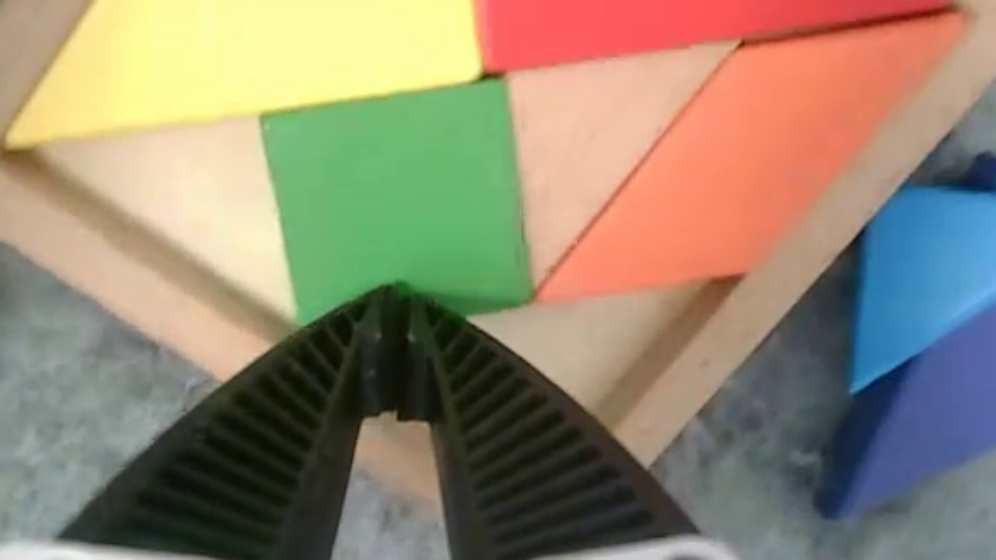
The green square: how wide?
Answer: roughly 36 mm
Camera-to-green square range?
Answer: roughly 115 mm
